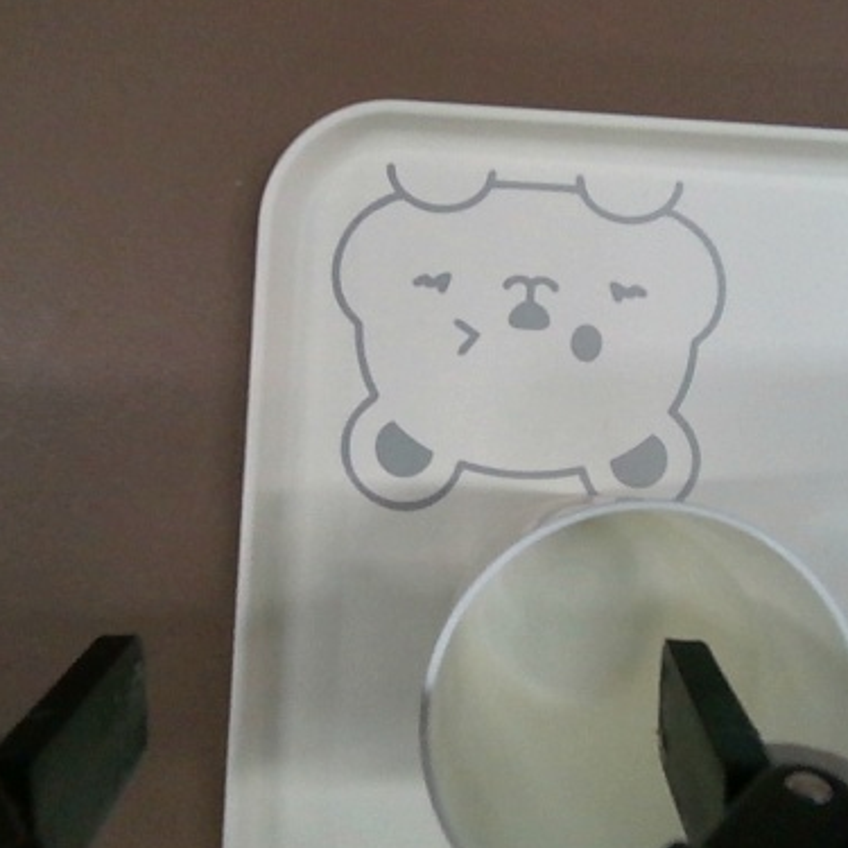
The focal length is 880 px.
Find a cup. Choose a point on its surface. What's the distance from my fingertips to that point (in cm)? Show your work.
Where the fingertips would meet: pixel (402, 687), depth ≈ 16.4 cm
Cup: pixel (537, 706), depth ≈ 22.5 cm
Ahead = object depth - fingertip depth = 22.5 - 16.4 = 6.1 cm
Right of the fingertips ≈ 3.1 cm
Down from the fingertips ≈ 2.8 cm
Distance = √(ahead² + right² + down²) = √(6.1² + 3.1² + 2.8²) = 7.4 cm
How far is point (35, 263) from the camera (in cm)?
23.2
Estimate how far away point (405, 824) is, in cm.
22.5
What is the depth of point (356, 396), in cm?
22.9
